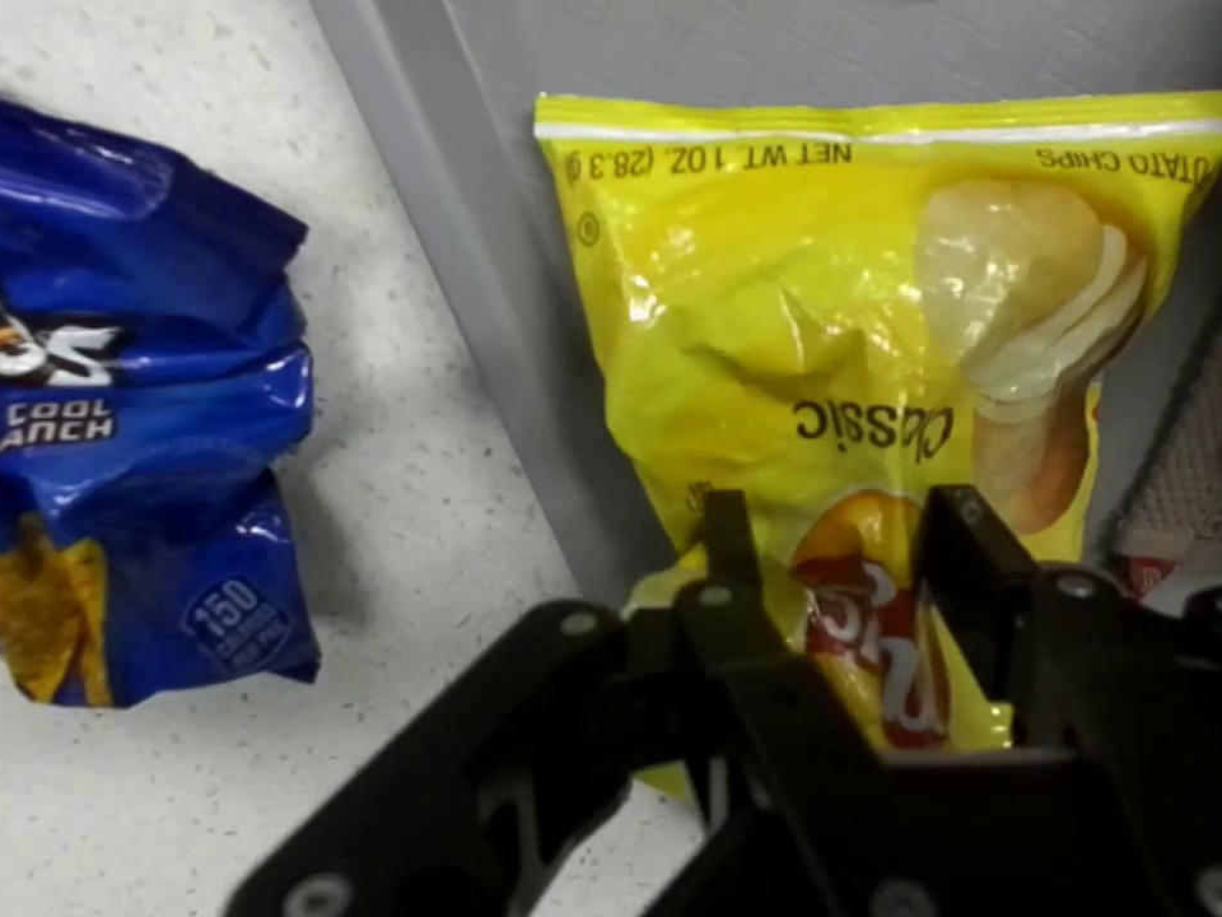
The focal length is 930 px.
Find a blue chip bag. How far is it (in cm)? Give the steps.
Position in the image: (84, 373)
Opposite edges: (73, 123), (89, 705)
Span in pixels = sqrt((89 - 73)^2 + (705 - 123)^2) = 582 px
True span: about 10.9 cm
Distance from the camera = focal length * true span / span in pixels = 930 * 10.9 / 582 = 17.4 cm
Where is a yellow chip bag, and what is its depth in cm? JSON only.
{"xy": [876, 275], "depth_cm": 15.5}
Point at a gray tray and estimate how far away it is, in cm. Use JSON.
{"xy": [452, 61], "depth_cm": 18.4}
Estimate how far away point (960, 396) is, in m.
0.16
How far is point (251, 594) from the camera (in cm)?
19.3
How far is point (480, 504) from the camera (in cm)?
23.1
